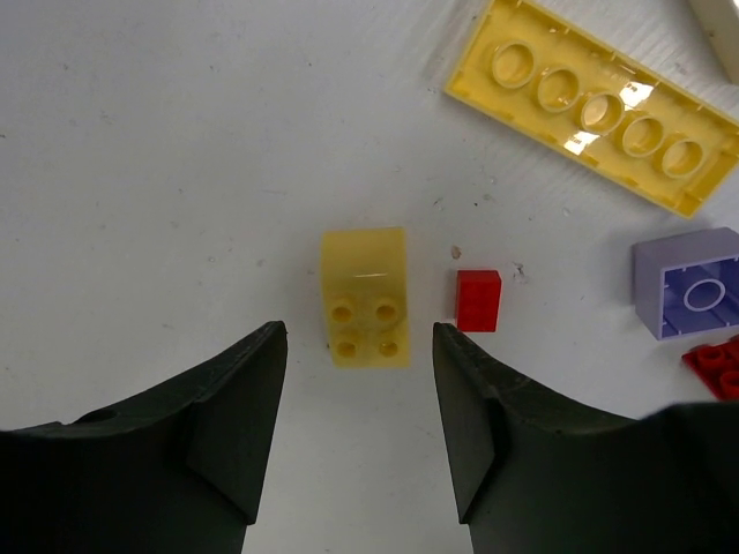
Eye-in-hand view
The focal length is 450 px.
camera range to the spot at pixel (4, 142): 0.16m
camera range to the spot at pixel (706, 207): 0.16m
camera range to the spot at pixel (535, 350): 0.20m
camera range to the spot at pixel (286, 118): 0.15m
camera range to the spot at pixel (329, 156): 0.16m
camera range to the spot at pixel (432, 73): 0.14m
